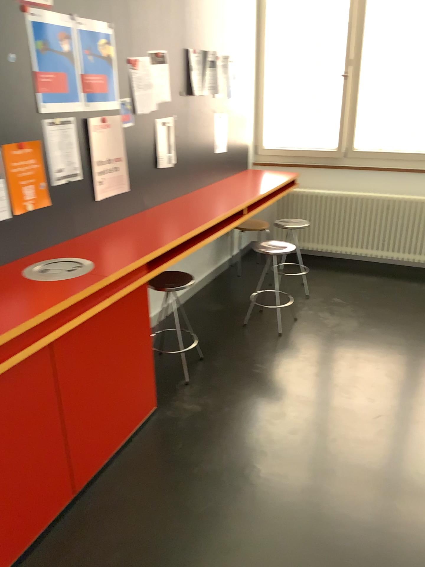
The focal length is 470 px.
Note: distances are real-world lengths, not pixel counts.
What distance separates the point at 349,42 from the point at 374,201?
1411 millimetres

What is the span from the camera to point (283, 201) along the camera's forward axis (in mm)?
4715

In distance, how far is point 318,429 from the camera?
7.69 feet

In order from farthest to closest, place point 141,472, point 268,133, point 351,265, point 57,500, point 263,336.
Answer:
point 268,133 → point 351,265 → point 263,336 → point 141,472 → point 57,500

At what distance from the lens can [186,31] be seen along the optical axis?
3.10 meters

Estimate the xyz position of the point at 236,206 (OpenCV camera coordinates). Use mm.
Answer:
(171, -482, 3186)

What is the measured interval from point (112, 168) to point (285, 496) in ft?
6.06

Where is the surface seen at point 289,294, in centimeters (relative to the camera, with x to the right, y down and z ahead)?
(65, 14, 391)

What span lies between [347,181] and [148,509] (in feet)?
11.6

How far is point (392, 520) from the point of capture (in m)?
1.85

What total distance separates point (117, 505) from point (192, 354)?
3.87ft

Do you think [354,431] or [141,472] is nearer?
[141,472]

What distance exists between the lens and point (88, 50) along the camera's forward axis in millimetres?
2297

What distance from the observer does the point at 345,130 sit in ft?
14.4

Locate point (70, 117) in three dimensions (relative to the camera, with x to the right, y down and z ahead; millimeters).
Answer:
(-673, -764, 2250)

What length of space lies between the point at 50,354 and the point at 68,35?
1473 millimetres

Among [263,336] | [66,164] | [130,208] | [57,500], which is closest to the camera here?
[57,500]

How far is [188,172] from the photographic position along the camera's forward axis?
3432 mm

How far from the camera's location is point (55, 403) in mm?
1742

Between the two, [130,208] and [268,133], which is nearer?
[130,208]

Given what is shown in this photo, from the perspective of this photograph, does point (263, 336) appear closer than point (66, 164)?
No

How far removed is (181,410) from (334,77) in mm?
3405

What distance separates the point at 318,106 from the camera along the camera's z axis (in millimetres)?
4539
